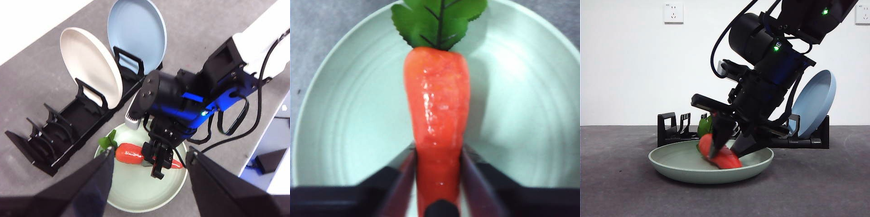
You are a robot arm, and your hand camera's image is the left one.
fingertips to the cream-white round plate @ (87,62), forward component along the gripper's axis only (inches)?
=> 16.2 inches
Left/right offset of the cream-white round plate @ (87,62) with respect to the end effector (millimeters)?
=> left: 150 millimeters
